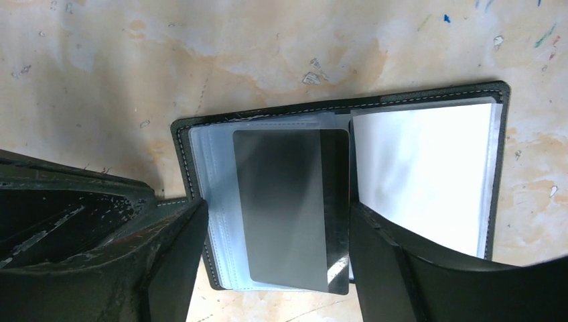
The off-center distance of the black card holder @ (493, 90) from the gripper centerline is 102 millimeters to the right.
